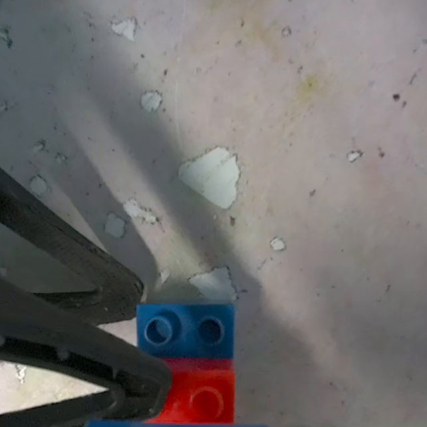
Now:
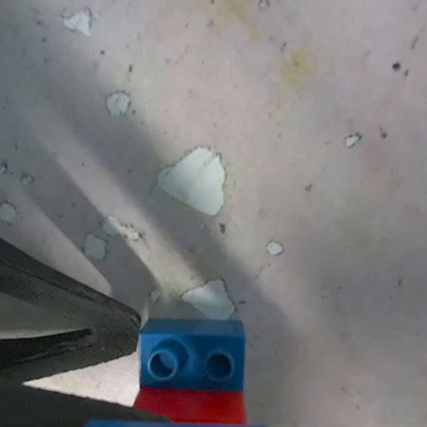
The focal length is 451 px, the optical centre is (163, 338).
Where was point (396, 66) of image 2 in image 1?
[395, 97]
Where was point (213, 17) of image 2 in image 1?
[241, 38]
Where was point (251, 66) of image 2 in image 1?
[271, 83]
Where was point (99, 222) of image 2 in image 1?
[121, 203]
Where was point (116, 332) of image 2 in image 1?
[120, 295]
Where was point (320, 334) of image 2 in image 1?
[313, 329]
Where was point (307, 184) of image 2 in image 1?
[311, 190]
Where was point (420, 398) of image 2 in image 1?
[401, 399]
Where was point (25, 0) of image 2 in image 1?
[80, 5]
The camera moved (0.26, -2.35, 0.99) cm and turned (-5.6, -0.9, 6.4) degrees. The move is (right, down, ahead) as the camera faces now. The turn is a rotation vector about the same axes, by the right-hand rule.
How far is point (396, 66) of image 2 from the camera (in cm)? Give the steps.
Same point in image 1: (395, 97)
Lens distortion: small, but non-square pixels can throw off triangulation
Depth ≈ 12.9 cm
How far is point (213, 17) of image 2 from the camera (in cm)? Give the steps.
Same point in image 1: (241, 38)
Lens distortion: small, but non-square pixels can throw off triangulation
Depth ≈ 13.0 cm
